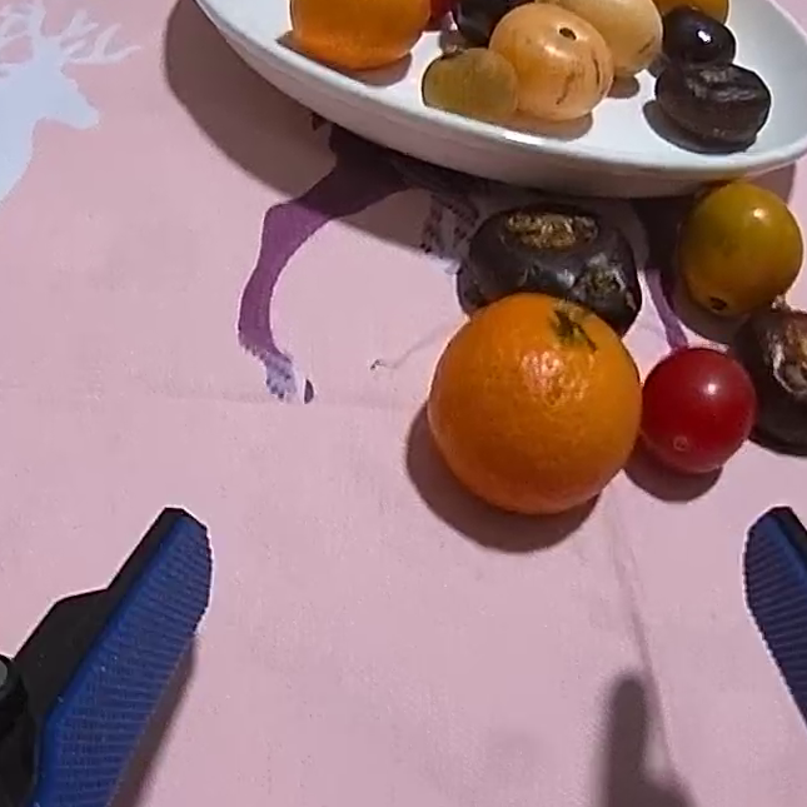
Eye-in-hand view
- Does the cherry tomato at (698, 404) appear somewhere other than right of the photo's centre?
- no
- If this photo were flipped top to bottom, would the cherry tomato at (698, 404) appear to the left or right of the tangerine at (532, 411)?
- right
